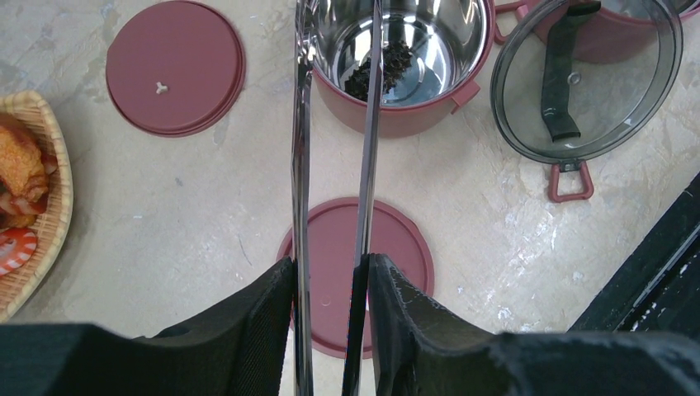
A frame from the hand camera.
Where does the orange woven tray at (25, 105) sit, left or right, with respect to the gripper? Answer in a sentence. Compared with the jaws, the orange woven tray is off to the left.
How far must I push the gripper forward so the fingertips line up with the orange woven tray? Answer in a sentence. Moving straight along its axis, the tool tip reaches the level of the orange woven tray after 20.4 centimeters.
